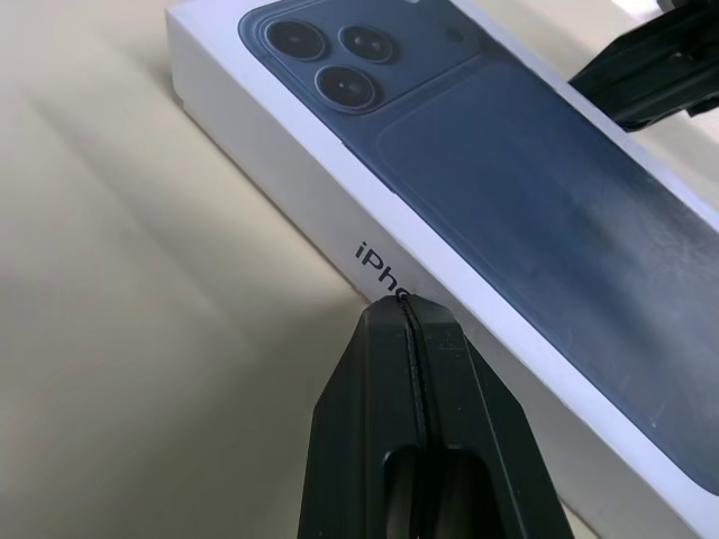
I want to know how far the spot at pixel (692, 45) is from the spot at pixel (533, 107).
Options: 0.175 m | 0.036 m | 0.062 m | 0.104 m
0.062 m
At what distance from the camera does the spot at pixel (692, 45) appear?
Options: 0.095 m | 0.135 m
0.135 m
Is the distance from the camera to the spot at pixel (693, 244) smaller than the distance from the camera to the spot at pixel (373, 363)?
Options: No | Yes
No
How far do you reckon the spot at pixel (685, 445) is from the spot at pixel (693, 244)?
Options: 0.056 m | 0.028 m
0.056 m
